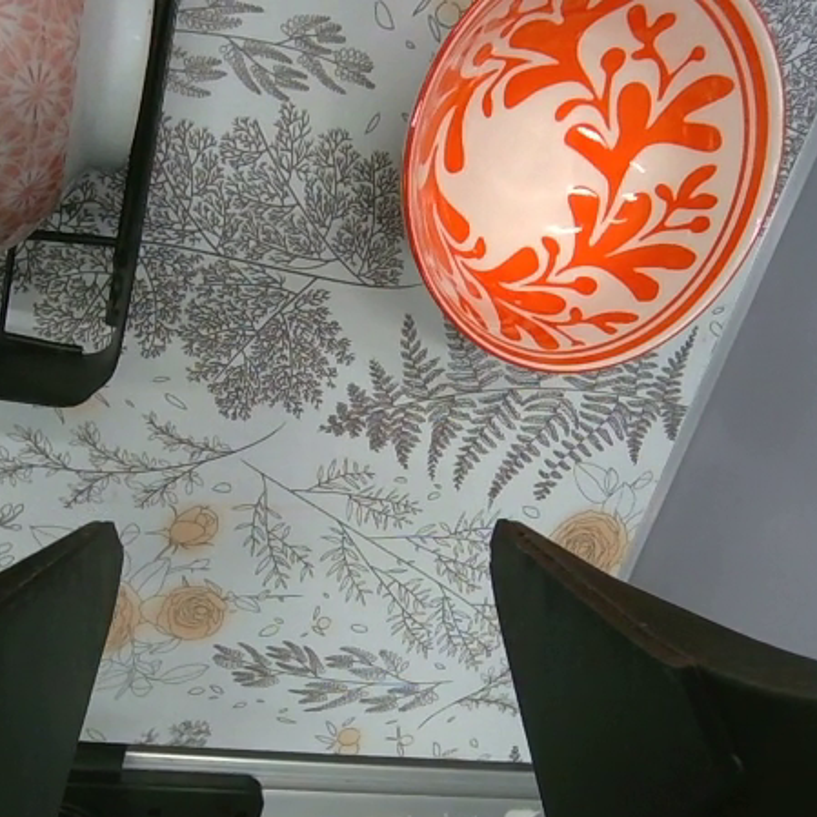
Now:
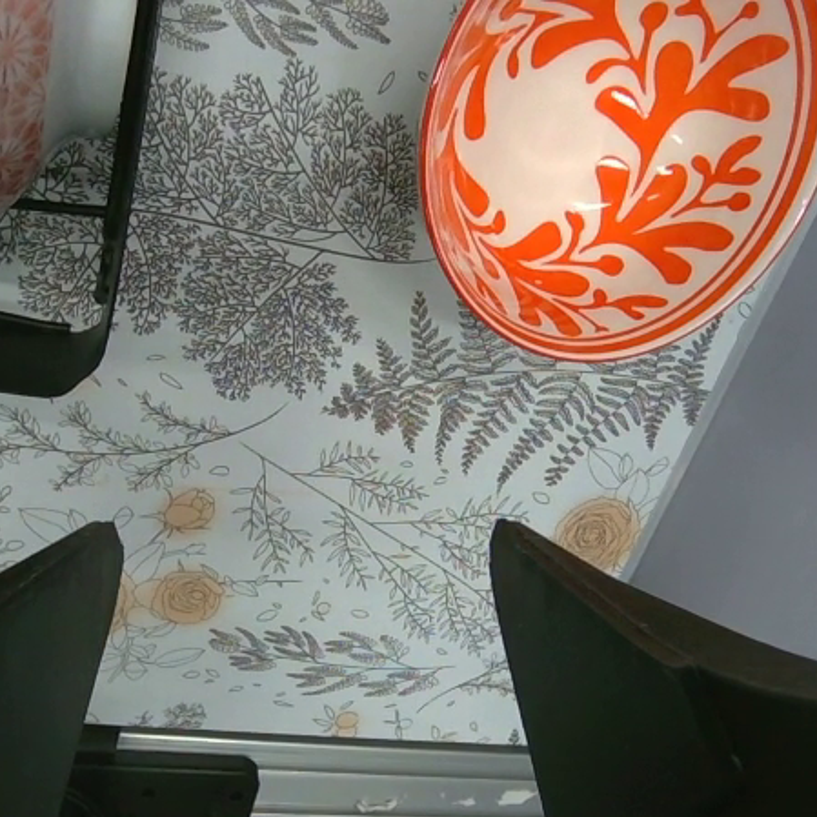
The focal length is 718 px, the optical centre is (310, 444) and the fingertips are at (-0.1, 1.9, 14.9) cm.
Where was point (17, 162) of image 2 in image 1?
[42, 190]
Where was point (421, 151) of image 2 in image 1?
[405, 184]
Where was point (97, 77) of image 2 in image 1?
[112, 119]
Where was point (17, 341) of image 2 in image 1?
[32, 359]
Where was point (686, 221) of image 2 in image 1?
[653, 243]
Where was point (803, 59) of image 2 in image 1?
[747, 95]
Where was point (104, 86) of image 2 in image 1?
[118, 127]
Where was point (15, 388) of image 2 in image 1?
[34, 399]
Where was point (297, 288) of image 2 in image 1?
[293, 312]
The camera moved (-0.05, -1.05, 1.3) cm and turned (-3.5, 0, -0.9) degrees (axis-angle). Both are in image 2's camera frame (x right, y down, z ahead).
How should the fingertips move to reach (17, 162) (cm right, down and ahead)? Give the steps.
Same point in image 1: (42, 190)
Lens distortion: small
Without the rotation = (42, 190) rotated by (3.5, 0, 0.9) degrees = (40, 135)
Disparity in y = 135 - 162 = -27 px
Pixels from centre = 135 - 444 = -309 px
Depth = (focal length × move down - pixels from centre × move ahead) / disparity = (718 × (-1.05) - (-309) × 1.3) / (-27) = (-753.9 - (-401.7)) / (-27) = -352.2 / (-27) = 13.0 cm
Right of the camera = (x - centre x) × depth / focal length = (17 - 310) × 13.0 / 718 = -5.3 cm
Down from the camera = (y - centre y) × depth / focal length = (162 - 444) × 13.0 / 718 = -5.1 cm
Offset = (right, down, depth) - fingertips = (-5.3, -5.1, 13.0) - (-0.1, 1.9, 14.9) = (-5.2, -7.0, -1.9) cm
If I closed now, would that point be between the fingertips? no
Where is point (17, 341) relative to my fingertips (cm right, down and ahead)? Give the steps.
Same point in image 1: (32, 359)
Lens distortion: small
Without the rotation = (32, 359) rotated by (3.5, 0, 0.9) degrees = (31, 310)
Disparity in y = 310 - 341 = -31 px
Pixels from centre = 310 - 444 = -134 px
Depth = (focal length × move down - pixels from centre × move ahead) / disparity = (718 × (-1.05) - (-134) × 1.3) / (-31) = (-753.9 - (-174.2)) / (-31) = -579.7 / (-31) = 18.7 cm
Right of the camera = (x - centre x) × depth / focal length = (17 - 310) × 18.7 / 718 = -7.6 cm
Down from the camera = (y - centre y) × depth / focal length = (341 - 444) × 18.7 / 718 = -2.7 cm
Offset = (right, down, depth) - fingertips = (-7.6, -2.7, 18.7) - (-0.1, 1.9, 14.9) = (-7.5, -4.6, 3.8) cm
If I closed now, would that point be between the fingertips? no
